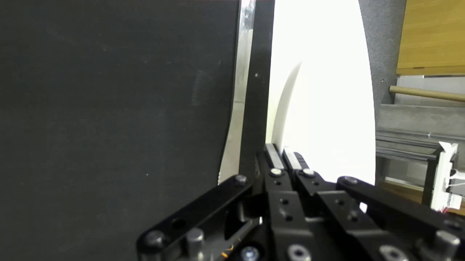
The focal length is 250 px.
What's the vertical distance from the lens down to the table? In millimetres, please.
137mm
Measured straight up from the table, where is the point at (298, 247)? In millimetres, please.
104mm
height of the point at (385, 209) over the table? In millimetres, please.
113mm
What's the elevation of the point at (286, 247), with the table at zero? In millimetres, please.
101mm
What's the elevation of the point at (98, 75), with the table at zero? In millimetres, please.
0mm
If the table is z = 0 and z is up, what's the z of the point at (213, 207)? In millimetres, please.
66mm
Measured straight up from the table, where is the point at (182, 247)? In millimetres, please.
71mm
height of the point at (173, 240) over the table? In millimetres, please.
71mm
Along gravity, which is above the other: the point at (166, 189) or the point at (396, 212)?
The point at (396, 212)
